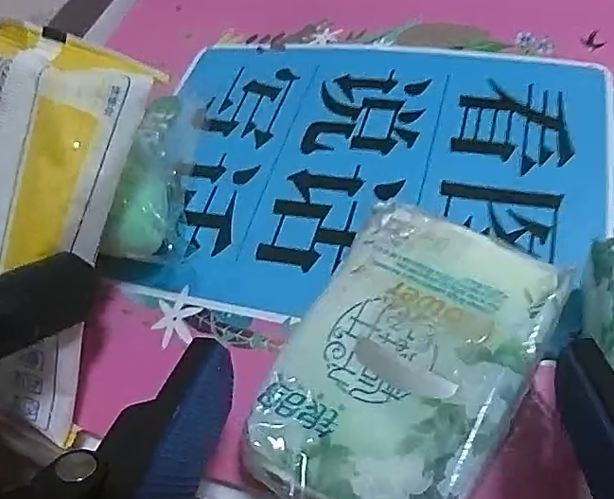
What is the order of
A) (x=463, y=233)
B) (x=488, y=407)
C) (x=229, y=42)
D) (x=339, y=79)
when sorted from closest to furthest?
1. (x=488, y=407)
2. (x=463, y=233)
3. (x=339, y=79)
4. (x=229, y=42)

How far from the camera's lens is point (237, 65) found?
227 mm

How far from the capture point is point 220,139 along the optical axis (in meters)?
0.206

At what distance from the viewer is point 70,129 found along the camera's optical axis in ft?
0.486

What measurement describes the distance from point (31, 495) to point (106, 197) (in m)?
0.095

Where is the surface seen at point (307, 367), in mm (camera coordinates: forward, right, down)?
(127, 0, 26)

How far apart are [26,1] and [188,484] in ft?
1.020

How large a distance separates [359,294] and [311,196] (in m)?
0.057

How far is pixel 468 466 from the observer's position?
4.27 inches

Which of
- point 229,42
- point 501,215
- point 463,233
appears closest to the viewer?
point 463,233

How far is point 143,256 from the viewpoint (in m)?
0.175

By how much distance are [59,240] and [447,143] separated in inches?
4.75

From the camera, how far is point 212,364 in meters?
0.113

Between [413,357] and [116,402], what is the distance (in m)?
0.092

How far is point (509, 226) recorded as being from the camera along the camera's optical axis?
6.29 inches

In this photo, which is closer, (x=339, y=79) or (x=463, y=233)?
(x=463, y=233)

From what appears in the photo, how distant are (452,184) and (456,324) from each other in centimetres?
6.2

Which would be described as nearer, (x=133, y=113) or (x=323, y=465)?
(x=323, y=465)

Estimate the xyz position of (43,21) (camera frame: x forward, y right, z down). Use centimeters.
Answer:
(28.3, -15.0, -12.0)

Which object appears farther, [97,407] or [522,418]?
[97,407]

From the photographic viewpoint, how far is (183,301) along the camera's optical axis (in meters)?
0.174

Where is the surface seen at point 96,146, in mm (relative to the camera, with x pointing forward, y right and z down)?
(150, -58, -27)

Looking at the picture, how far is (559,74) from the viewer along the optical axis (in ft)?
0.603
